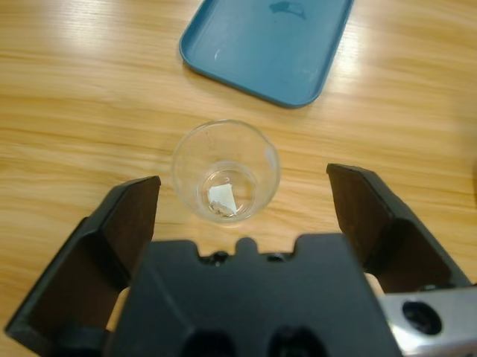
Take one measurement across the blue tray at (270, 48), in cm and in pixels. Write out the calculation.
Physical size ≈ 18.3 cm
Edge pixels: (181, 53), (334, 53)
Apparent size = 334 - 181 = 153 px
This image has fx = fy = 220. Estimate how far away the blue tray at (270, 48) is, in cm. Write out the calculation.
Distance from the camera = focal length × physical size / apparent size = 220 × 18.3 / 153 = 26.3 cm
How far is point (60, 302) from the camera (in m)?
0.062
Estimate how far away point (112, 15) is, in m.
0.273
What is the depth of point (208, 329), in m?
0.043
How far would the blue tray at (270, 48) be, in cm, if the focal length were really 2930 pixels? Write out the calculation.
Distance from the camera = focal length × physical size / apparent size = 2930 × 18.3 / 153 = 350.5 cm
